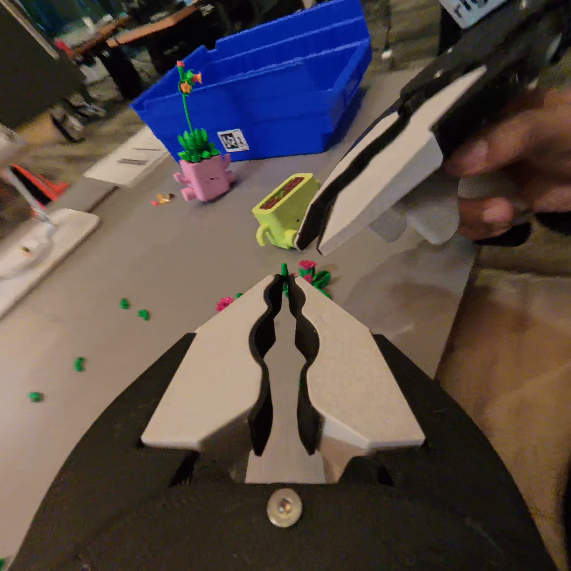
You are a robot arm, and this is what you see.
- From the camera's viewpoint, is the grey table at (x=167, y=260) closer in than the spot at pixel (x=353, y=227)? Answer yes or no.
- No
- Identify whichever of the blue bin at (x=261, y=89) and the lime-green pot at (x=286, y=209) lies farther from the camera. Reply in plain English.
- Between the blue bin at (x=261, y=89) and the lime-green pot at (x=286, y=209), the object deeper in the scene is the blue bin.
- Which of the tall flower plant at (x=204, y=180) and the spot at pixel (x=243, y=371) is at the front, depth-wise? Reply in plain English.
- Of the tall flower plant at (x=204, y=180) and the spot at pixel (x=243, y=371), the one in front from the camera's view is the spot at pixel (x=243, y=371).
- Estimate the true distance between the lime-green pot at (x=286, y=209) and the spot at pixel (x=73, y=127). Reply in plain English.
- The distance separating the lime-green pot at (x=286, y=209) and the spot at pixel (x=73, y=127) is roughly 5161 millimetres.
